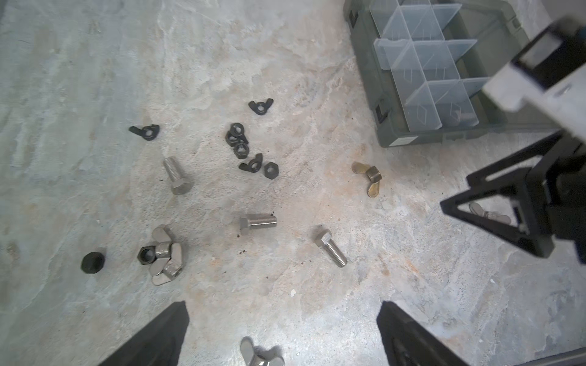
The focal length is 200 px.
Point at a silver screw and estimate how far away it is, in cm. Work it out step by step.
Location: (324, 242)
Opposite edges: (320, 233), (340, 267)
Size in the image = √((340 − 320)² + (267 − 233)²) = 39 px
Real size ≈ 5.4 cm
Distance = focal length × real size / size in the image = 200 × 5.4 / 39 = 27.7 cm
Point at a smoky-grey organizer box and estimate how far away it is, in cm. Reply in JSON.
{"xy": [430, 50], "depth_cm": 36.5}
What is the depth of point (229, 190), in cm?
29.3
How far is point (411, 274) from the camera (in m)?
0.295
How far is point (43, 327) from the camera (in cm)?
23.0
